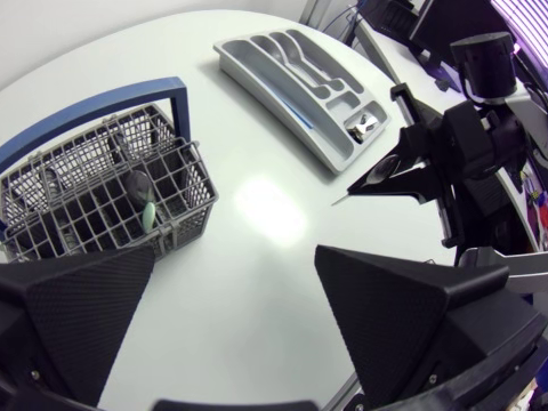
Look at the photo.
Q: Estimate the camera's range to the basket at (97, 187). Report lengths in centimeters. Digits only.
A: 20.4
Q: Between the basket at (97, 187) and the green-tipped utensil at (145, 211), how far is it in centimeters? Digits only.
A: 6.5
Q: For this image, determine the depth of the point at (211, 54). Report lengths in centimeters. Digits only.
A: 51.3
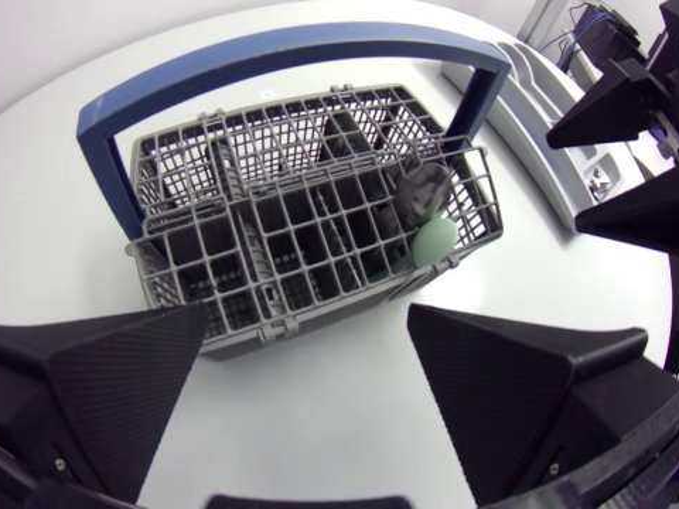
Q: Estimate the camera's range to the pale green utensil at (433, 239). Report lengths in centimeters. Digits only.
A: 16.0
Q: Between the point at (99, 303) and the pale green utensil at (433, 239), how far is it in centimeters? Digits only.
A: 28.7
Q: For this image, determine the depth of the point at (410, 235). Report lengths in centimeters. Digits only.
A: 17.6
